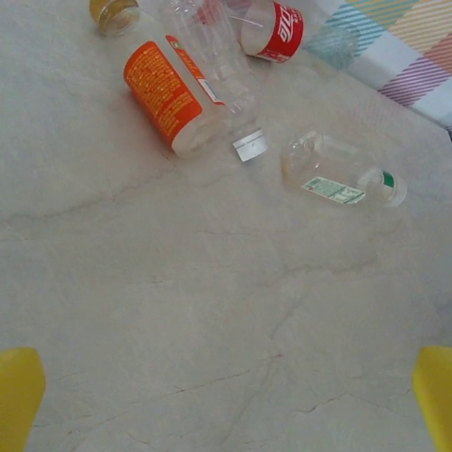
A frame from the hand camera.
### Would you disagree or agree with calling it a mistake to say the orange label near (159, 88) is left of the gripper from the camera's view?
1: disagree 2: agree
1: disagree

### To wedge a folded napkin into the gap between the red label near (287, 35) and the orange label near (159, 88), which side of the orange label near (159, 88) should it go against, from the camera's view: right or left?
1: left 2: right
2: right

